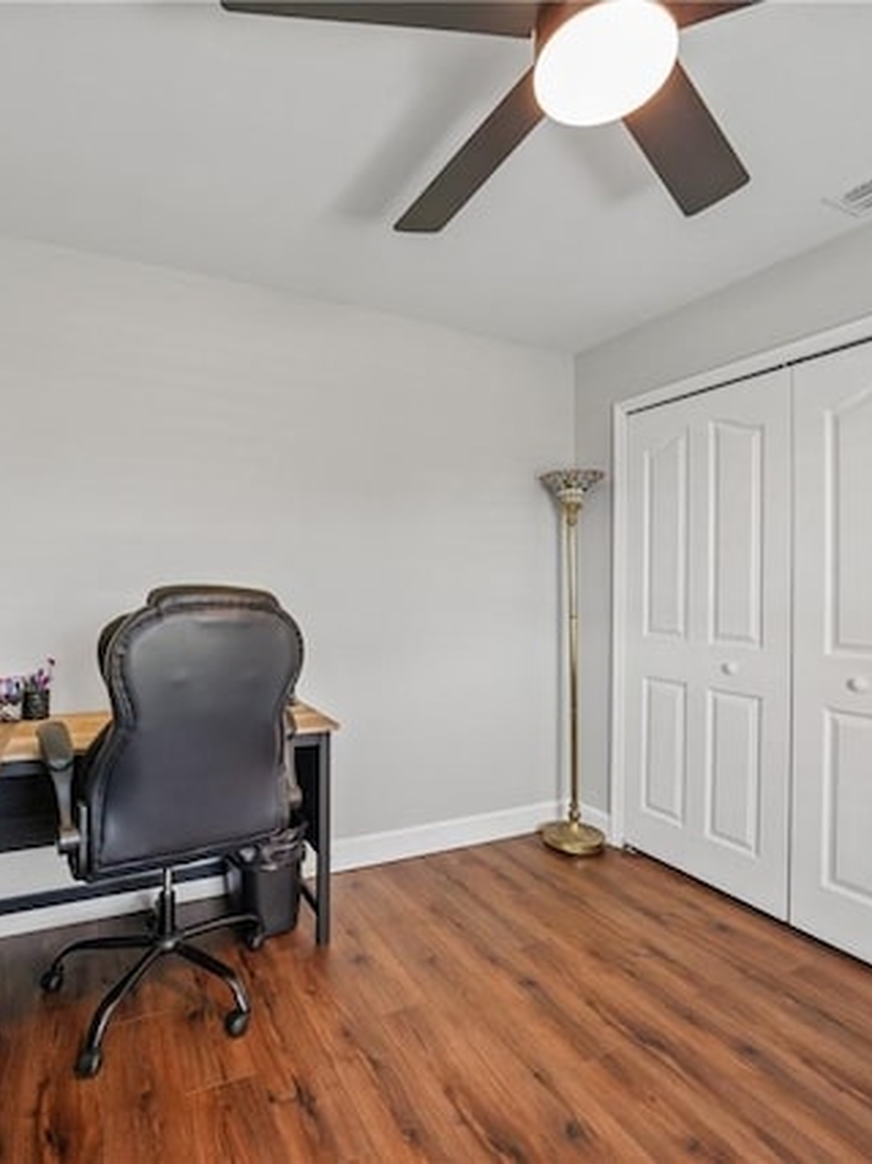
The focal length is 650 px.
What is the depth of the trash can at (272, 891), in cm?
226.8
